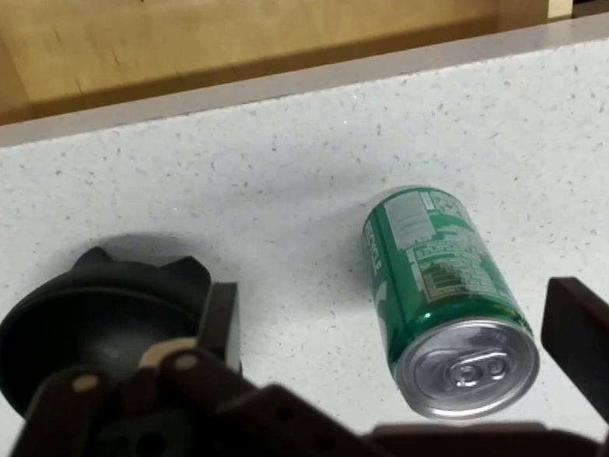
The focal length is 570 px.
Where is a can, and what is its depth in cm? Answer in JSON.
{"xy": [455, 328], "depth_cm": 20.5}
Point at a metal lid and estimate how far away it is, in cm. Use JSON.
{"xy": [469, 363], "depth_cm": 21.3}
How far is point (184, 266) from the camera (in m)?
0.304
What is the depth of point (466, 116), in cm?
26.9
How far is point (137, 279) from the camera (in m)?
0.258
